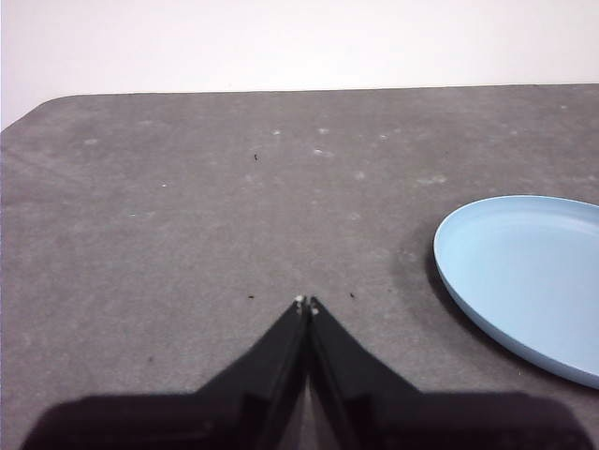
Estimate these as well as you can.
<question>Check whether the surface at column 432, row 83 lies at a greater depth than the surface at column 156, row 245. Return a boolean.</question>
<answer>True</answer>
<question>Looking at this photo, would you say the surface at column 507, row 279 is nearer to the camera than the surface at column 287, row 188? Return a boolean.</question>
<answer>True</answer>
<question>Does the gap between the lens and the surface at column 300, row 379 exceed 6 centimetres? Return a boolean.</question>
<answer>True</answer>
